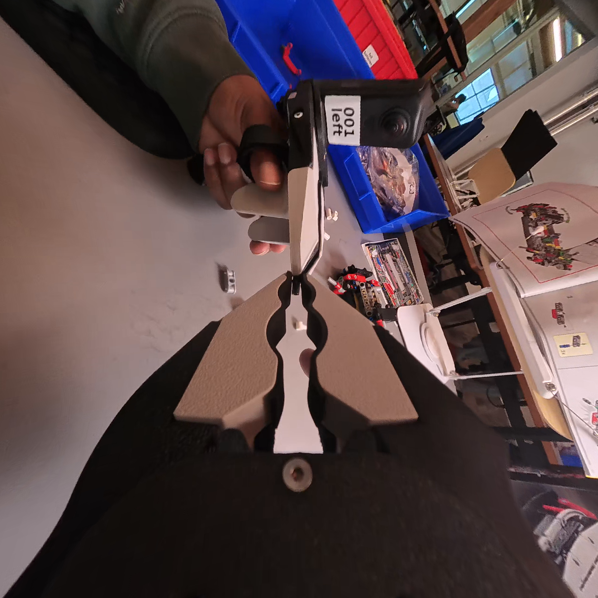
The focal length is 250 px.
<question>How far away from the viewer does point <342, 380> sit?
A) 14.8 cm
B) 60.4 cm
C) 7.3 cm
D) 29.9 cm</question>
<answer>C) 7.3 cm</answer>
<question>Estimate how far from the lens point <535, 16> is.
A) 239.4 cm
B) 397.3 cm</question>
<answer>B) 397.3 cm</answer>
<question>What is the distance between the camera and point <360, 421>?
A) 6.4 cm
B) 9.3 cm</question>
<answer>A) 6.4 cm</answer>
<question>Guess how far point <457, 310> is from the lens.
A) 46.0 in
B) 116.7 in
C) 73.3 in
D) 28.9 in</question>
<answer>C) 73.3 in</answer>
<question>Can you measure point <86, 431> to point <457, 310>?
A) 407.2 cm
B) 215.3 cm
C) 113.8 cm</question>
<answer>B) 215.3 cm</answer>
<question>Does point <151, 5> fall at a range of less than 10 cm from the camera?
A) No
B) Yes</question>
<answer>A) No</answer>
